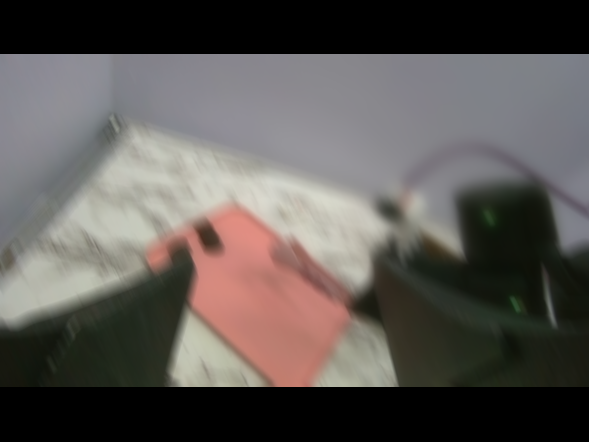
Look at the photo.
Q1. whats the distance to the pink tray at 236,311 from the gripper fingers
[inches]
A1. 12.8

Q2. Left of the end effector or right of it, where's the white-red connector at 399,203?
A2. right

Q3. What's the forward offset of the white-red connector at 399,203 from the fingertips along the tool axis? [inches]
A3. 5.1

